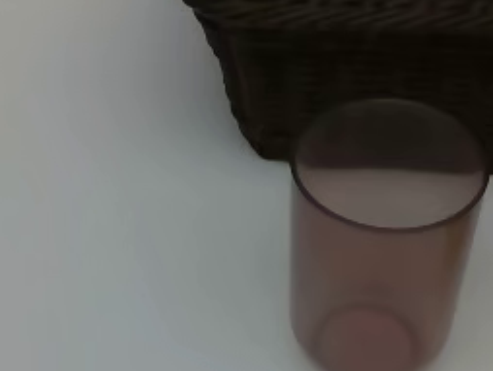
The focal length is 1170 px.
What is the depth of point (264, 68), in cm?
48.5
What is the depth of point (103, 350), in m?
0.466
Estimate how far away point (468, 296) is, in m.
0.490
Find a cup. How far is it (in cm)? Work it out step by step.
Location: (391, 175)
Edge pixels: (292, 242), (470, 242)
Size in the image = 470 - 292 = 178 px
Actual size ≈ 6.2 cm
Distance from the camera = focal length × actual size / size in the image = 1170 × 6.2 / 178 = 40.8 cm
